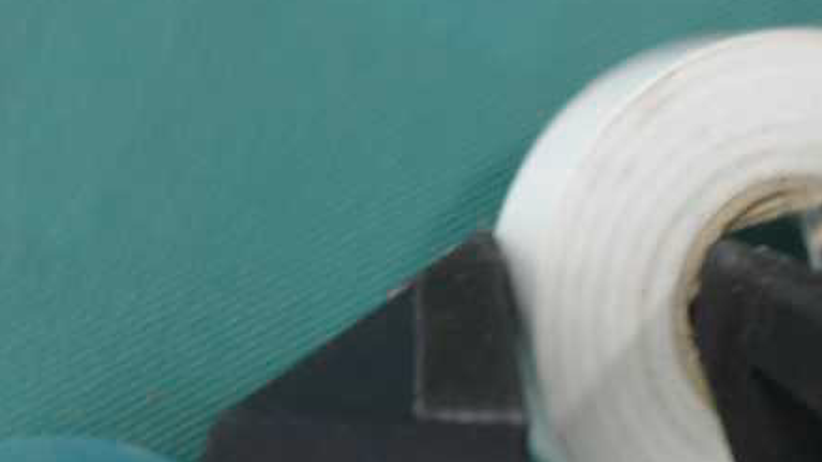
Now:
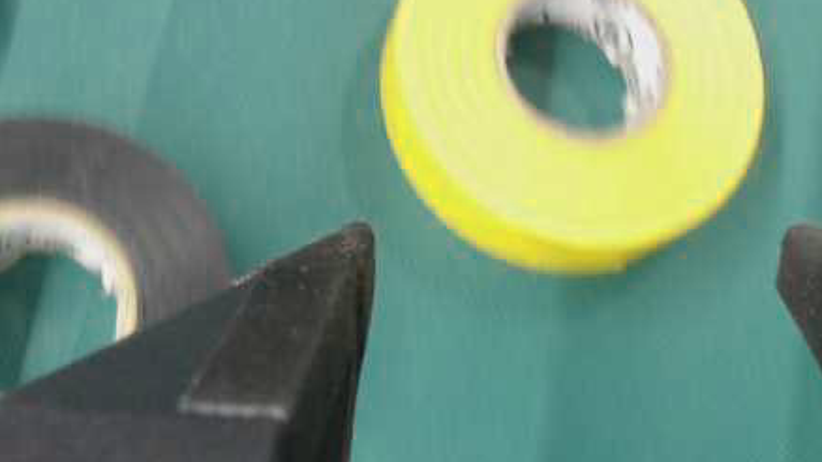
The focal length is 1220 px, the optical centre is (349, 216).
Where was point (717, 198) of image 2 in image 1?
out of view
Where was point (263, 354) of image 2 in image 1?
on the gripper
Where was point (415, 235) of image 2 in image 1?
out of view
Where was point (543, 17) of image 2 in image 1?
out of view
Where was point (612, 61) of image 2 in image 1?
out of view
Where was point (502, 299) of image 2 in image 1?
out of view
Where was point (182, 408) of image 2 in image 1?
on the gripper
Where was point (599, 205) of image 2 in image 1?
out of view
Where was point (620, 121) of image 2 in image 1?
out of view
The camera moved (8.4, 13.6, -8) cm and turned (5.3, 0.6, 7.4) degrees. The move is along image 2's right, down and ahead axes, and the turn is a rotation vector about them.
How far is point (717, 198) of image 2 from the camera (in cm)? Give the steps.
Same point in image 1: out of view, so can't triangulate
Depth ≈ 23.5 cm
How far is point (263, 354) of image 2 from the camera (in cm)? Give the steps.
Same point in image 1: it moves with the camera, so can't triangulate
Depth ≈ 10.3 cm
